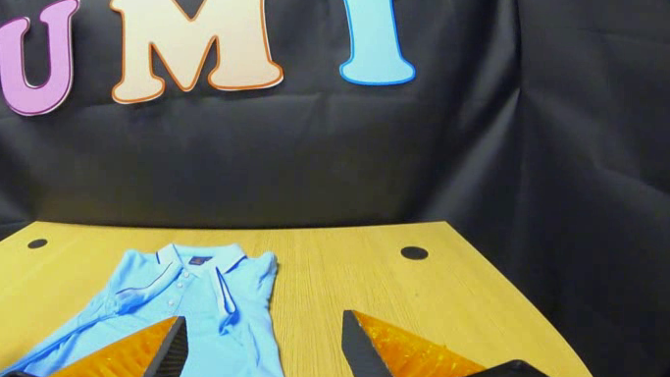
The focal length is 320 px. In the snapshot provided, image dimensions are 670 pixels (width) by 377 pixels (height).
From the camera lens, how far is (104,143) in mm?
535

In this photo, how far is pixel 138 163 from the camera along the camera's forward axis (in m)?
0.57

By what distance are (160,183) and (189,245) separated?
17.4 centimetres

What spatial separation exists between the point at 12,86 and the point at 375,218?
924mm

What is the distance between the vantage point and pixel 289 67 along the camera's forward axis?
57.9 centimetres

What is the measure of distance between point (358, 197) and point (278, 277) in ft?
0.96

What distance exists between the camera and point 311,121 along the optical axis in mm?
622

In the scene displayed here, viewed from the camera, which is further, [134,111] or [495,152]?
[495,152]

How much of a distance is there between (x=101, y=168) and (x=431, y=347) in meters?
0.72

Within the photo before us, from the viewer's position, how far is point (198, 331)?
0.35 meters

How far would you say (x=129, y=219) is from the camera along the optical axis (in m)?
0.62

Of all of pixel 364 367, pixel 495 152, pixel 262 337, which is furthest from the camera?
pixel 495 152

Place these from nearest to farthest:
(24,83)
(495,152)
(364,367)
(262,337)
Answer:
(364,367)
(262,337)
(24,83)
(495,152)

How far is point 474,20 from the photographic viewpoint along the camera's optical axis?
0.63 m

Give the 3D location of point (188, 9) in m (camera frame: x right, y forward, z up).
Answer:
(-0.273, 0.488, 0.421)

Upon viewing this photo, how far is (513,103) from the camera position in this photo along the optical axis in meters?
0.74

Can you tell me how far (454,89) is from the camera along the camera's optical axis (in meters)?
0.67

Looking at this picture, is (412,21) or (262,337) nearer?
(262,337)

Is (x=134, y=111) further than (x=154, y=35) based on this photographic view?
Yes

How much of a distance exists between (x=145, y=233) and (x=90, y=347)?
391 mm

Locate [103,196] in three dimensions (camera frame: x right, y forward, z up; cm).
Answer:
(-53.1, 58.1, -2.4)

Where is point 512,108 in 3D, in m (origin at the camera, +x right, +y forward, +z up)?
(0.506, 0.740, 0.239)

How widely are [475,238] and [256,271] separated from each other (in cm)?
64.3
